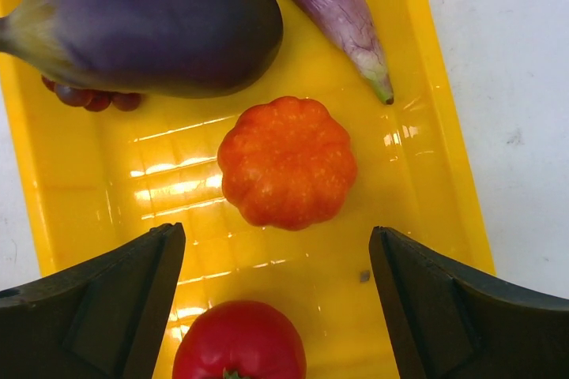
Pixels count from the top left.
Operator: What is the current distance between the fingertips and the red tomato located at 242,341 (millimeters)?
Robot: 76 millimeters.
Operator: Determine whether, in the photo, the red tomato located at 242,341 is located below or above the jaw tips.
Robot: In the photo, the red tomato located at 242,341 is below the jaw tips.
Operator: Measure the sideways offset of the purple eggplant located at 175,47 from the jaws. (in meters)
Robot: Looks like 0.049 meters left.
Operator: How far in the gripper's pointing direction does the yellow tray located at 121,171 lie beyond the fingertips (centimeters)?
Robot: Roughly 9.0 centimeters.
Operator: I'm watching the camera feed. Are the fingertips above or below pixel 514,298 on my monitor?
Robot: The fingertips appear above pixel 514,298 in the 2D image.
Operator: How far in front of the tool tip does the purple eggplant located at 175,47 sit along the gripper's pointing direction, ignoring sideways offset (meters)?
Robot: Looks like 0.078 meters.
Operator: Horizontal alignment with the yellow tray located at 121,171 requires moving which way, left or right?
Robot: Should be left.
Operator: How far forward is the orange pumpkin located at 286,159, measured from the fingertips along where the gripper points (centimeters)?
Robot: About 4.8 centimeters.
